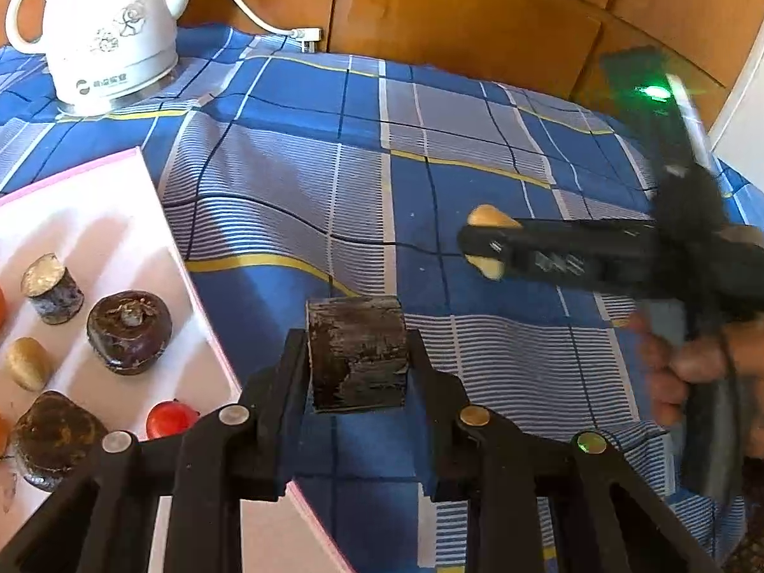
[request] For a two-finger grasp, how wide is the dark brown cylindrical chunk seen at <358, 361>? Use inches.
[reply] About 1.0 inches
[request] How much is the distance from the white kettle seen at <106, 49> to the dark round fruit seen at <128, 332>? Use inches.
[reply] About 11.1 inches
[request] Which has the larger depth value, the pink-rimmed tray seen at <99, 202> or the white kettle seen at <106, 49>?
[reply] The white kettle
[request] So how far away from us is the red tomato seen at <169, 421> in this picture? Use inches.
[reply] About 5.5 inches
